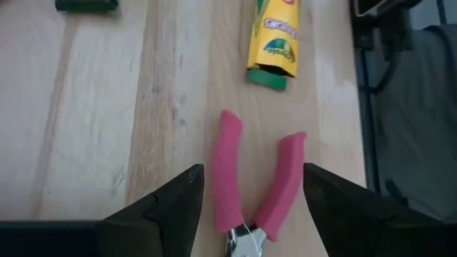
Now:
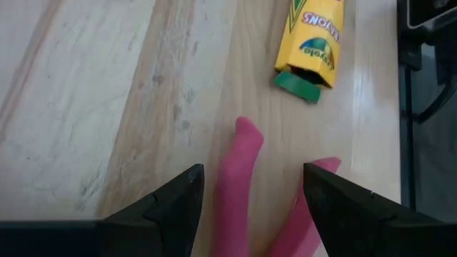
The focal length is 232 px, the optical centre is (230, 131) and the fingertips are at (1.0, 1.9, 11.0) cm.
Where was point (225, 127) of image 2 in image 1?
[213, 119]
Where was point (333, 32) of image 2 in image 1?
[290, 32]
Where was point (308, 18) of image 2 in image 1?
[268, 23]
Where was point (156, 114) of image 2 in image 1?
[158, 116]
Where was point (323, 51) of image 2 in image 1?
[283, 48]
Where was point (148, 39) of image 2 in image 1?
[143, 60]
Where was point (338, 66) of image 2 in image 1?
[299, 58]
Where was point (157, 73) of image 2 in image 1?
[155, 85]
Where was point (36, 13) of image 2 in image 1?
[56, 47]
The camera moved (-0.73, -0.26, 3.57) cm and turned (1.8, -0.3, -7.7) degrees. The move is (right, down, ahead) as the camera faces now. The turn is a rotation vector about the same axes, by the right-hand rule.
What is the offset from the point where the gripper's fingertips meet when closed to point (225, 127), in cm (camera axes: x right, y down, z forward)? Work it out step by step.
In image 1: (213, 119)
Lens distortion: small
With the camera's turn undone = (213, 119) rotated by (-1.8, 0.3, 7.7) degrees = (216, 124)
Shift in x = 216 − 225 = -9 px, too small to triangulate
Depth ≈ 12.7 cm
Right of the camera = (x − centre x) × depth ÷ focal length = (225 − 230) × 12.7 ÷ 232 = -0.3 cm
Down from the camera = (y − centre y) × depth ÷ focal length = (127 − 131) × 12.7 ÷ 232 = -0.2 cm
Offset = (right, down, depth) − fingertips = (-0.3, -0.2, 12.7) − (1.0, 1.9, 11.0) = (-1.3, -2.1, 1.7) cm
If I closed now, would that point be between the fingertips? no
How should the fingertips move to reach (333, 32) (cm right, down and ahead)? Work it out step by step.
In image 1: (290, 32)
Lens distortion: small
With the camera's turn undone = (290, 32) rotated by (-1.8, 0.3, 7.7) degrees = (303, 49)
Shift in x = 303 − 333 = -30 px
Pixels from centre = 303 − 230 = 73 px
Depth = (focal length × move right − pixels from centre × move ahead) ÷ shift = (232 × (-0.73) − 73 × 3.57) ÷ (-30) = (-169.36 − 260.61) ÷ (-30) = -429.97 ÷ (-30) = 14.3 cm
Right of the camera = (x − centre x) × depth ÷ focal length = (333 − 230) × 14.3 ÷ 232 = 6.3 cm
Down from the camera = (y − centre y) × depth ÷ focal length = (32 − 131) × 14.3 ÷ 232 = -6.1 cm
Offset = (right, down, depth) − fingertips = (6.3, -6.1, 14.3) − (1.0, 1.9, 11.0) = (5.3, -8.0, 3.3) cm
If I closed now, would that point be between the fingertips? no
